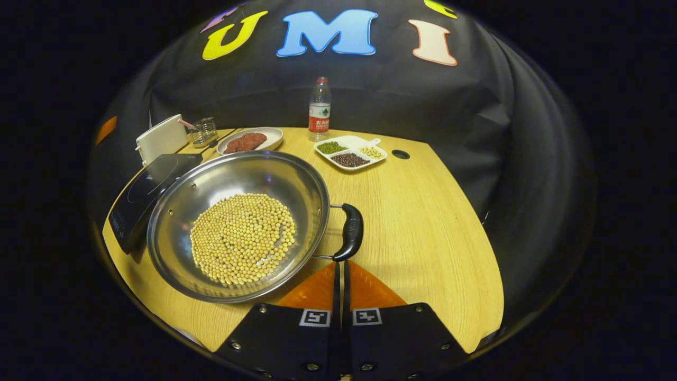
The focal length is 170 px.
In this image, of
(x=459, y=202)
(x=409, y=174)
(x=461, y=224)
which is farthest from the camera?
(x=409, y=174)

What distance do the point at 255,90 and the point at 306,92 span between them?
21.0 cm

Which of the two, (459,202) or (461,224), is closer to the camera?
(461,224)

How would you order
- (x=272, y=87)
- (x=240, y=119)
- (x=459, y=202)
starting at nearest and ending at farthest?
(x=459, y=202)
(x=272, y=87)
(x=240, y=119)

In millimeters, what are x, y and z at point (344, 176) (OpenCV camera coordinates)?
(11, -43, 351)

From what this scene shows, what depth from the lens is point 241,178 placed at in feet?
0.859

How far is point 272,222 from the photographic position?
0.724 feet

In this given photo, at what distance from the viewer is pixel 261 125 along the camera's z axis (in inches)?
22.77

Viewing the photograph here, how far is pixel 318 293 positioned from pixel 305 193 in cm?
15.8

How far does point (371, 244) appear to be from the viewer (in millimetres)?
222

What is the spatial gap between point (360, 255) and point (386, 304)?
13.4 cm

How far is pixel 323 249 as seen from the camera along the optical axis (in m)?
0.214

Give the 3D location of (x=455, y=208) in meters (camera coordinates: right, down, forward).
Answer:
(0.234, 0.031, 0.286)

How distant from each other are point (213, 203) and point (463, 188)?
0.818 meters

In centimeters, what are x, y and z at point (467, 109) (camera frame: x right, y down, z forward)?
(46.0, -34.7, 39.9)

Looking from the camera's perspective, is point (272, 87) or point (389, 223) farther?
point (272, 87)

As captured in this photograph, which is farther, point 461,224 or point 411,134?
point 411,134

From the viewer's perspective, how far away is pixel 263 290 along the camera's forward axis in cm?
10.5

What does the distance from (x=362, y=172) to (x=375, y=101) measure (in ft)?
1.072

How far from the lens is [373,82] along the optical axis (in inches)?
16.99

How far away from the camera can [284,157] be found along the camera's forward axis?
25.3cm

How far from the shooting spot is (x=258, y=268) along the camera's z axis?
16.6 cm

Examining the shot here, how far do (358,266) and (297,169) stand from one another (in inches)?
6.86
